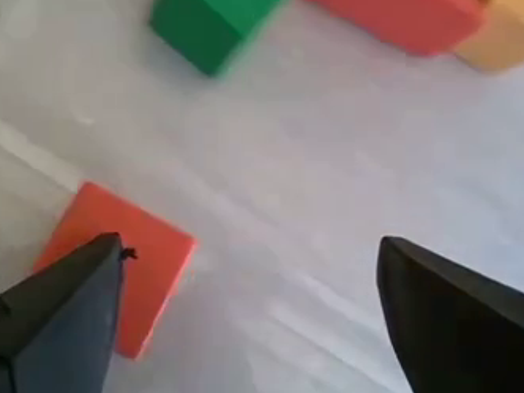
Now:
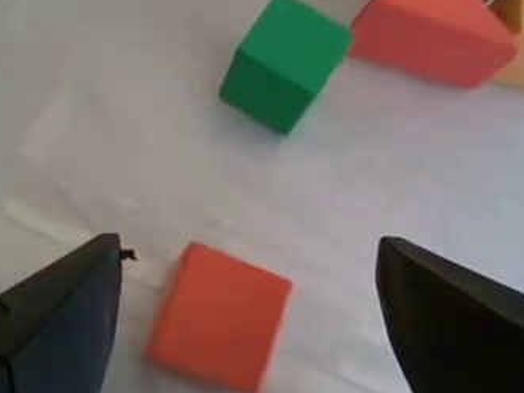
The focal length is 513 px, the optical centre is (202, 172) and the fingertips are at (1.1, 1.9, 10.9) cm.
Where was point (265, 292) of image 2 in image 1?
[164, 247]
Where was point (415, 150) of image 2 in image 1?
[352, 114]
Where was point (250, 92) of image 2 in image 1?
[180, 23]
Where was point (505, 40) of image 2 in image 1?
[472, 10]
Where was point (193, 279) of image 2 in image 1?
[82, 220]
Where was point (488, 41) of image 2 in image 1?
[453, 8]
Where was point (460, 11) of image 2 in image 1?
out of view
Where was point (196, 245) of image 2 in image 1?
[90, 184]
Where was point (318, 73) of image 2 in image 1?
[253, 12]
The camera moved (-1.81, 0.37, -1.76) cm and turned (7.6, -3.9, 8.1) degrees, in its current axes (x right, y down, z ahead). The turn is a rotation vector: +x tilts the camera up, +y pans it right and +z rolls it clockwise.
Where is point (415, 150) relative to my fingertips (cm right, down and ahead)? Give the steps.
In image 1: (352, 114)
Lens distortion: small
Without the rotation = (352, 114) rotated by (-7.6, 3.9, -8.1) degrees = (384, 158)
Disparity in x = 384 − 415 = -31 px
Pixels from centre = 384 − 202 = 182 px
Depth = (focal length × move right − pixels from centre × move ahead) / disparity = (513 × (-1.81) − 182 × (-1.76)) / (-31) = (-928.53 − (-320.32)) / (-31) = -608.21 / (-31) = 19.6 cm
Right of the camera = (x − centre x) × depth / focal length = (415 − 202) × 19.6 / 513 = 8.1 cm
Down from the camera = (y − centre y) × depth / focal length = (150 − 172) × 19.6 / 513 = -0.8 cm
From the fingertips = (right, down, depth) − fingertips = (8.1, -0.8, 19.6) − (1.1, 1.9, 10.9) = (7.0, -2.7, 8.7) cm
Would closing now pinch that exact spot? no
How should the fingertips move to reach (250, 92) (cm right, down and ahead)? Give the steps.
In image 1: (180, 23)
Lens distortion: small
Without the rotation = (180, 23) rotated by (-7.6, 3.9, -8.1) degrees = (200, 96)
Disparity in x = 200 − 250 = -50 px
Pixels from centre = 200 − 202 = -2 px
Depth = (focal length × move right − pixels from centre × move ahead) / disparity = (513 × (-1.81) − (-2) × (-1.76)) / (-50) = (-928.53 − 3.52) / (-50) = -932.05 / (-50) = 18.6 cm
Right of the camera = (x − centre x) × depth / focal length = (250 − 202) × 18.6 / 513 = 1.7 cm
Down from the camera = (y − centre y) × depth / focal length = (92 − 172) × 18.6 / 513 = -2.9 cm
From the fingertips = (right, down, depth) − fingertips = (1.7, -2.9, 18.6) − (1.1, 1.9, 10.9) = (0.6, -4.8, 7.7) cm
Would closing now pinch that exact spot? no
